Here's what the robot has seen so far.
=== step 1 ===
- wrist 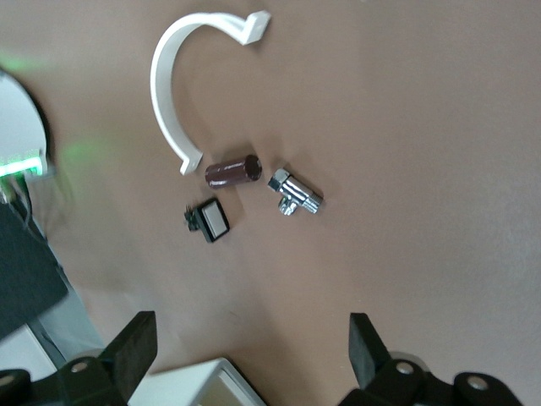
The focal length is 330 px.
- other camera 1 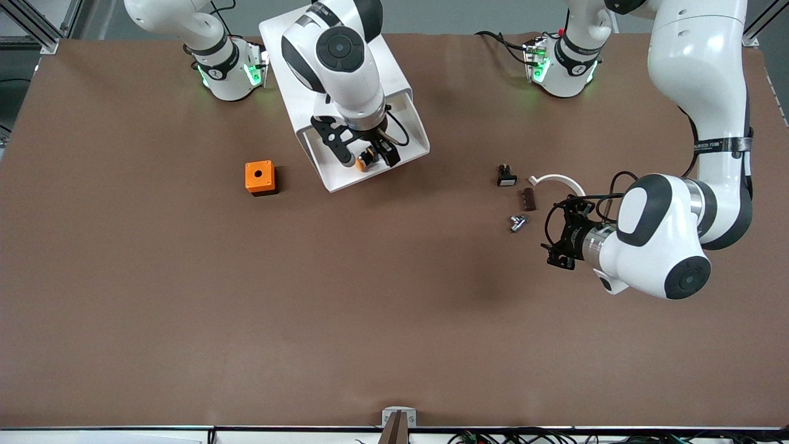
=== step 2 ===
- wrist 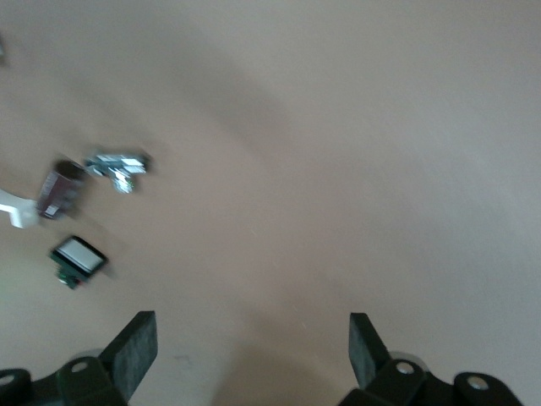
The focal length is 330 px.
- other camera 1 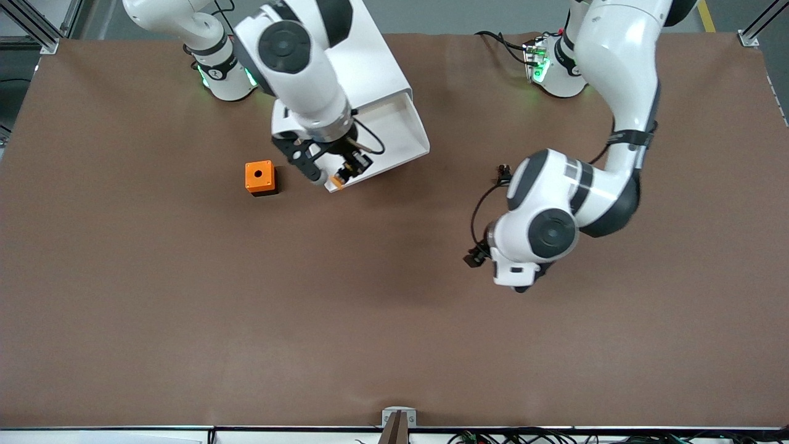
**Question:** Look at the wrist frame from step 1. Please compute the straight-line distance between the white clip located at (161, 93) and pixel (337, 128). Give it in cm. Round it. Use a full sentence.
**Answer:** Measured in 3D, the distance from the white clip located at (161, 93) to pixel (337, 128) is 21 centimetres.

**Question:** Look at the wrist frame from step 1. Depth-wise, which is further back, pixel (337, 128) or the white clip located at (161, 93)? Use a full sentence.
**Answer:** When pixel (337, 128) and the white clip located at (161, 93) are compared by camera distance, the farther is the white clip located at (161, 93).

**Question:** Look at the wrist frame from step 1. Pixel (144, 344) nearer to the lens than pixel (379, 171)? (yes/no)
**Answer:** Yes.

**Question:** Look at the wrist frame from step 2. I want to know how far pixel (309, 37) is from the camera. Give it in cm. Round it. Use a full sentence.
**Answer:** The depth of pixel (309, 37) is 26 centimetres.

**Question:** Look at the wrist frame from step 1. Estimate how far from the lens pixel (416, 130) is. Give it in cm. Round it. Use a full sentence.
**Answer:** Measured from the camera, pixel (416, 130) is 27 centimetres away.

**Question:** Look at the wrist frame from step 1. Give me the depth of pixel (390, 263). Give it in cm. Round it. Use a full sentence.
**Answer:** Pixel (390, 263) is at a depth of 34 centimetres.

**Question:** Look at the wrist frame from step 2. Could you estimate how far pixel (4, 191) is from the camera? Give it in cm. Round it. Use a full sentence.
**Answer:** Pixel (4, 191) lies at roughly 37 centimetres from the camera.

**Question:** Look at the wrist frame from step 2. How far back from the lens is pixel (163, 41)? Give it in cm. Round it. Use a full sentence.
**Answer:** In camera coordinates, pixel (163, 41) has a depth of 28 centimetres.

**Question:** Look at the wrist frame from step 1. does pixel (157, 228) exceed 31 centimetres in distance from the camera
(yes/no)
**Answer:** Yes.

